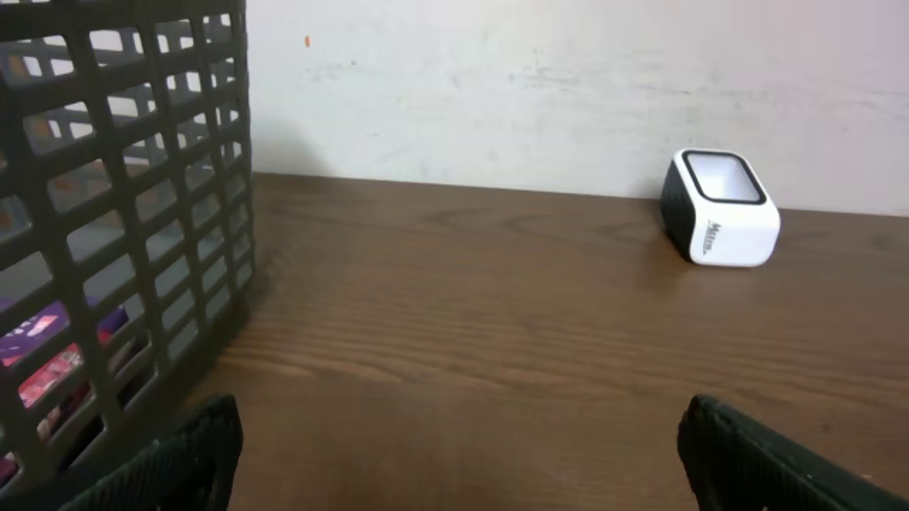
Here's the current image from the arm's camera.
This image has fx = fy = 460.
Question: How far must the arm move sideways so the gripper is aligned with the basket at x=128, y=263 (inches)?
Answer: left by 6.4

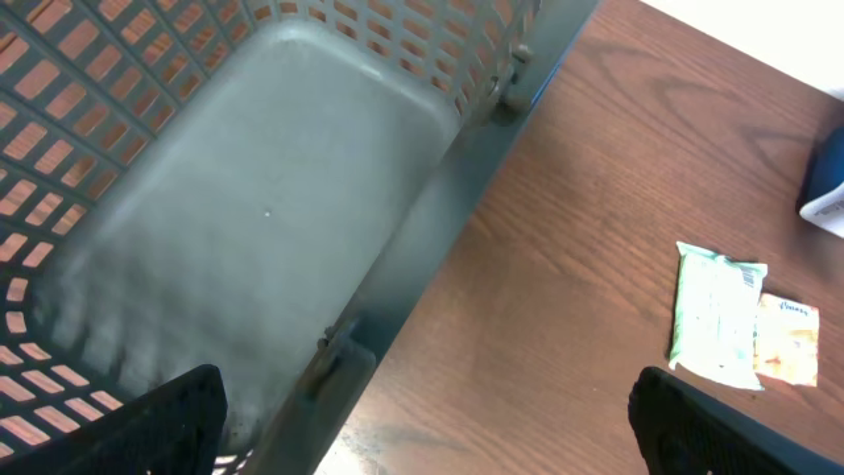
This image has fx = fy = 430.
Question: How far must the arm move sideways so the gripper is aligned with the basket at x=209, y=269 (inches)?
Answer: left by 7.7

